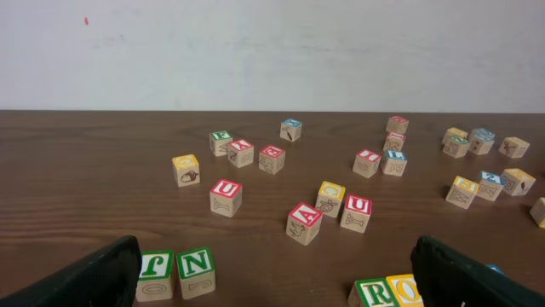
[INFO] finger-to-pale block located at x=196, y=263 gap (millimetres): 176
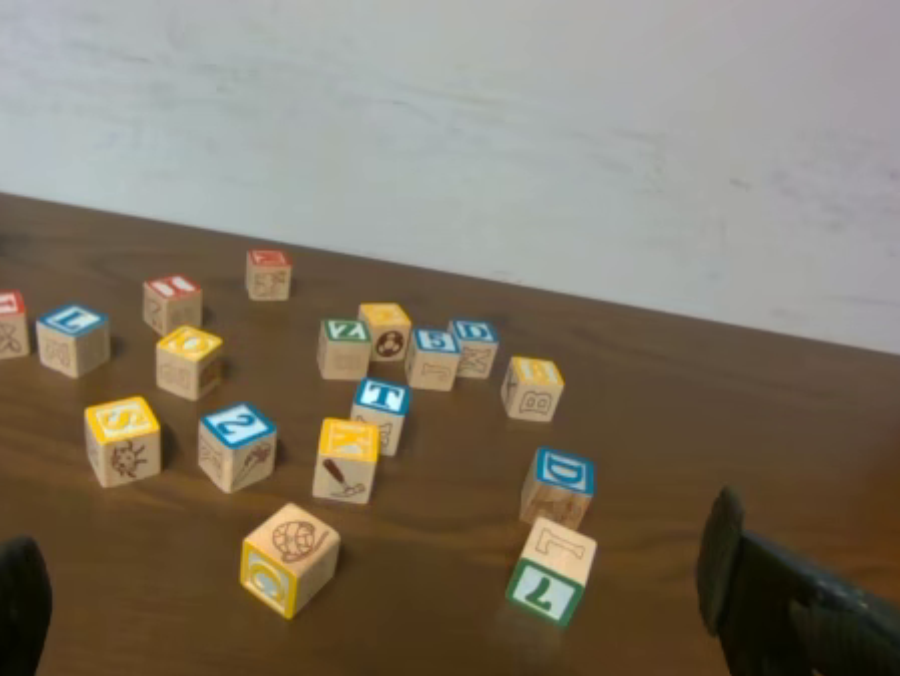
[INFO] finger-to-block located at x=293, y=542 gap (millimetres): 187
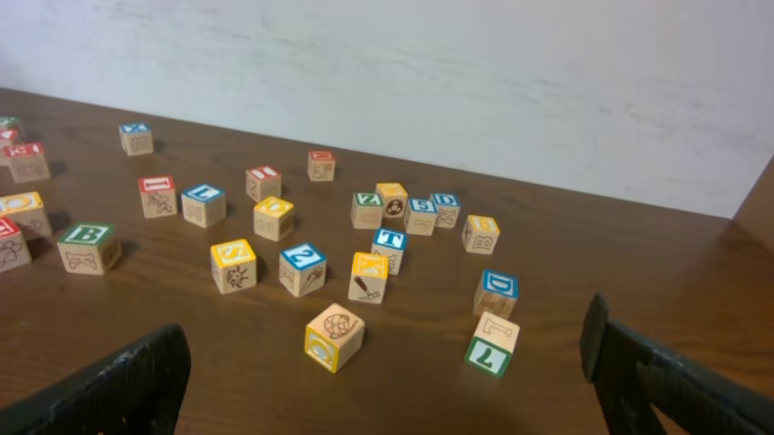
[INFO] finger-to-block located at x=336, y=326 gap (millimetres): 187
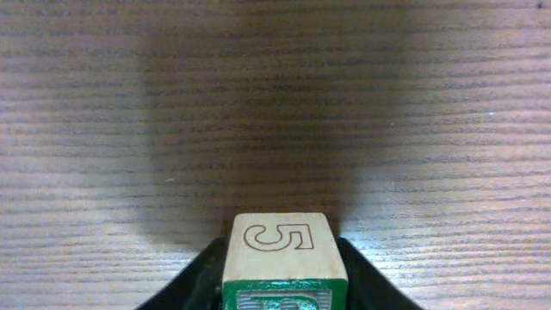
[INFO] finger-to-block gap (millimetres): 27
